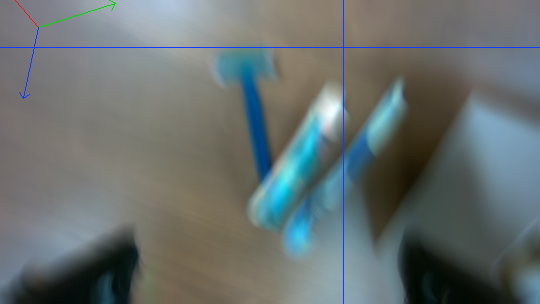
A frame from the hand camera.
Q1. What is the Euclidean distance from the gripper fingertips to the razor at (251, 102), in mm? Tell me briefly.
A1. The distance separating the razor at (251, 102) from the fingertips is 154 mm.

